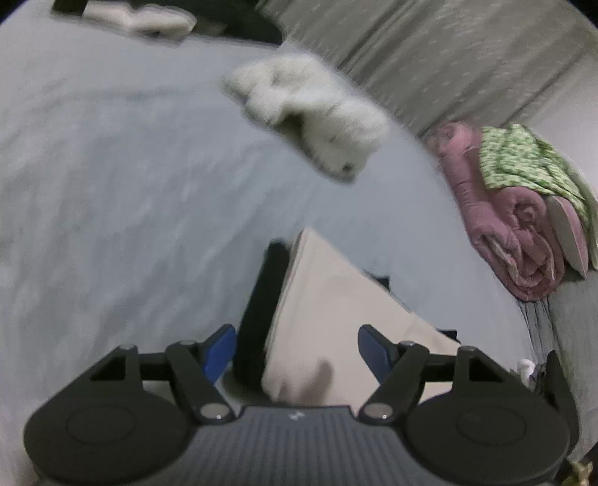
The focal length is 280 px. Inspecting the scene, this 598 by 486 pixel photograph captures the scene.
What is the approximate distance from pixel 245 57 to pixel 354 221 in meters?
0.51

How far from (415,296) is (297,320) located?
235 millimetres

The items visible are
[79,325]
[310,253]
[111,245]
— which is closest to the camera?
[79,325]

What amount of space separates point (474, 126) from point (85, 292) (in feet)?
8.06

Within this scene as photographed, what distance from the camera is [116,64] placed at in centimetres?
25.6

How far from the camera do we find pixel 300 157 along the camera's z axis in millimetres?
375

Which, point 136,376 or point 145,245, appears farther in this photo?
point 145,245

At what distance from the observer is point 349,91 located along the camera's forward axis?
919 mm

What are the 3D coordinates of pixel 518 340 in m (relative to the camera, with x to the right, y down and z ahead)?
(0.678, 0.234, 0.627)

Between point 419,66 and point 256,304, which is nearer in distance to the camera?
point 256,304

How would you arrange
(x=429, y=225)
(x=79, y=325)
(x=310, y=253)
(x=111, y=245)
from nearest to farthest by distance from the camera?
(x=79, y=325)
(x=111, y=245)
(x=310, y=253)
(x=429, y=225)

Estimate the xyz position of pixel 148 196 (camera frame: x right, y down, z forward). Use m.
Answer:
(-0.119, -0.055, 0.199)

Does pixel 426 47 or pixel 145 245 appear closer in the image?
pixel 145 245

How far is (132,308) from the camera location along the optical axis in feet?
0.50

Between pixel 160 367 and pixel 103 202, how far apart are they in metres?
0.15

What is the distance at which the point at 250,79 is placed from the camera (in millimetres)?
362

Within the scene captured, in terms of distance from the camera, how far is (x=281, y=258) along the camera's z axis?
0.23m

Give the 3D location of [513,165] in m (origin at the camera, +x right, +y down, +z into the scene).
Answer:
(0.757, -0.343, 0.708)

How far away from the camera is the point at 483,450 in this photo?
0.04 m

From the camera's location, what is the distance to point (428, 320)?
1.154ft

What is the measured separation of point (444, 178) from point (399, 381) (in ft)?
4.15

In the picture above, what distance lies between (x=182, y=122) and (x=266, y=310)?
0.769 feet

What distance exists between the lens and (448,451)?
0.04m
